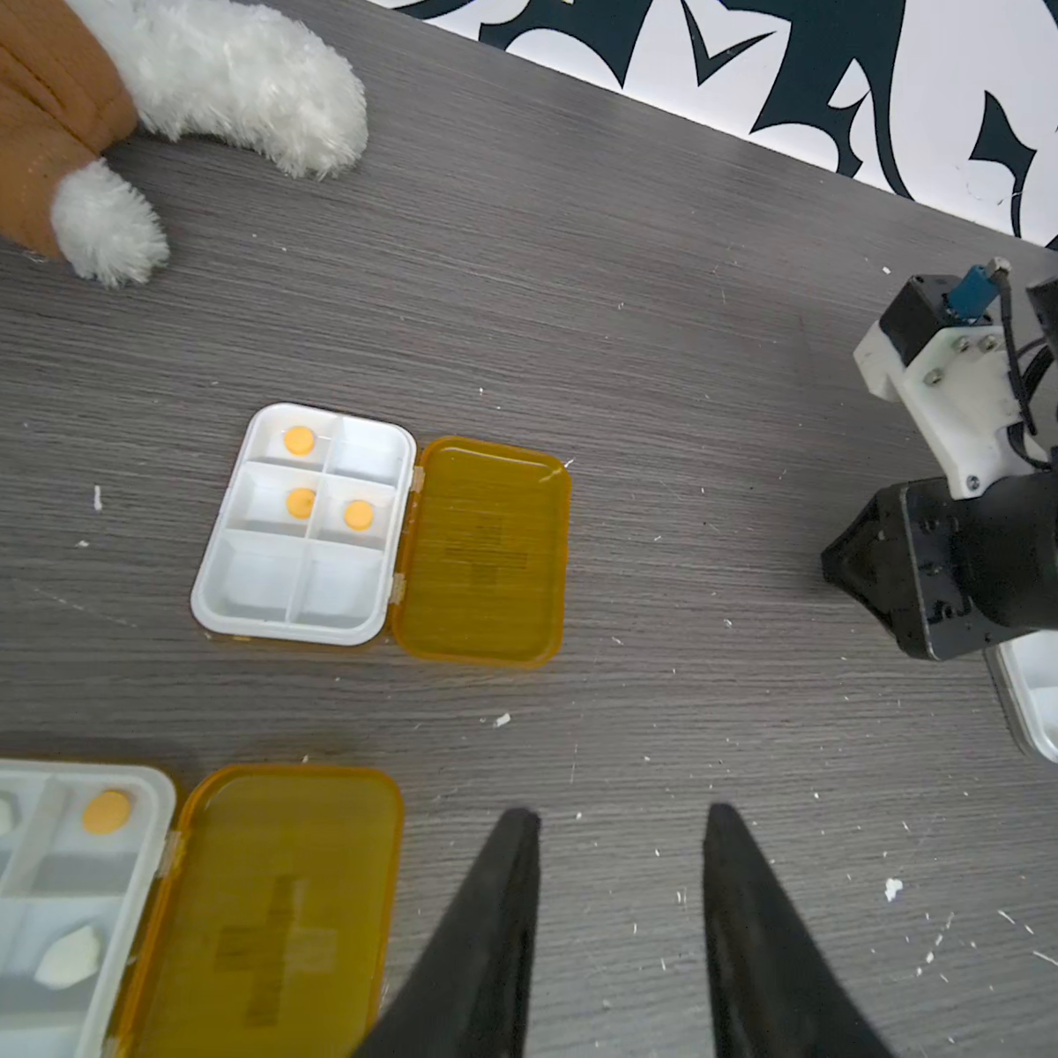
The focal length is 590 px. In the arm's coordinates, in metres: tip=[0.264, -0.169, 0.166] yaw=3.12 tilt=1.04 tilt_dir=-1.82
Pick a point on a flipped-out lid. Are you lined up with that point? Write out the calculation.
Flipped-out lid: at (483, 560)
Spot straight below the gripper: (464, 864)
Offset right in the picture ≈ -0.005 m (measured in the arm's xy plane; from this camera angle, the point appears right of the landing spot)
Offset up in the picture ≈ 0.113 m
Picture right, in the arm's axes = (cos(yaw), sin(yaw)) = (cos(3.12), sin(3.12)) = (-1.000, 0.022)
Picture up, in the arm's axes = (-sin(yaw), cos(yaw)) = (-0.022, -1.000)
Move = offset right × picture right + offset up × picture up = -0.005 × (-1.000, 0.022) + 0.113 × (-0.022, -1.000) = (0.003, -0.113) m
Target = tip + move = (0.264, -0.169) + (0.003, -0.113) = (0.267, -0.282) m
Distance to move = √(0.003² + (-0.113)²) = 0.113 m
Lined up (within 0.02 m)? 0.113 ≥ 0.02, so no
